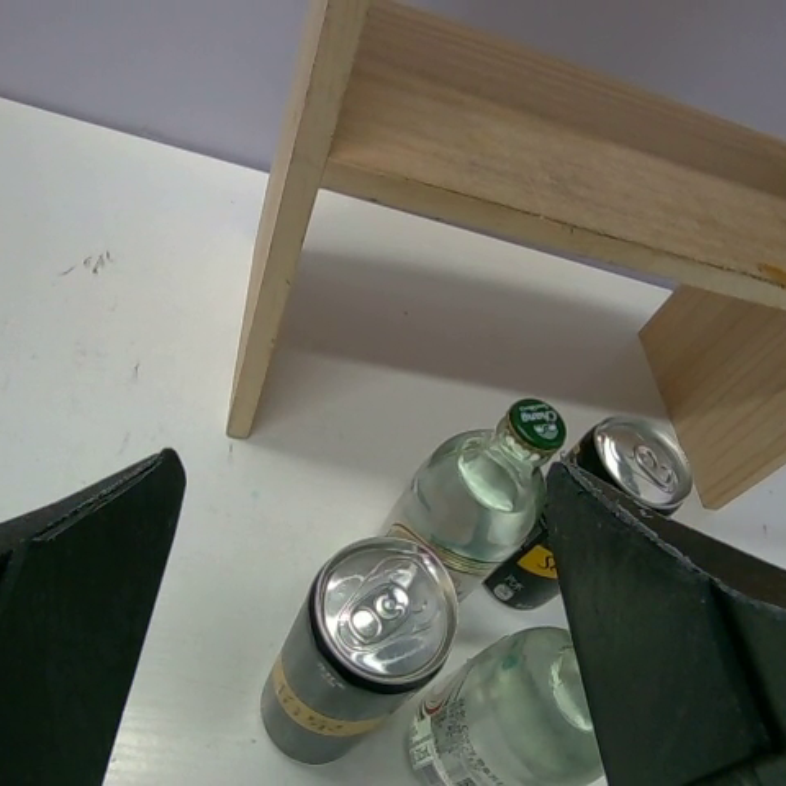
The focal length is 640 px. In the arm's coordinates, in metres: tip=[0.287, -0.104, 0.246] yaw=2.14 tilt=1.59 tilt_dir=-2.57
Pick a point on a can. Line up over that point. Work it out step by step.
Can: at (374, 631)
Where the gripper would land: (219, 724)
Error right in the image ≈ 0.034 m
Error up in the image ≈ 0.001 m
Image right, in the arm's axes = (cos(yaw), sin(yaw)) = (cos(2.14), sin(2.14)) = (-0.539, 0.842)
Image up, in the arm's axes = (-sin(yaw), cos(yaw)) = (-0.842, -0.539)
Move = error right · image right + error up · image up = 0.034 · (-0.539, 0.842) + 0.001 · (-0.842, -0.539) = (-0.019, 0.028) m
Target = tip + move = (0.287, -0.104) + (-0.019, 0.028) = (0.268, -0.076) m
Distance to move = √((-0.019)² + 0.028²) = 0.034 m
Lined up before the move (within 0.02 m)? 0.034 ≥ 0.02, so no
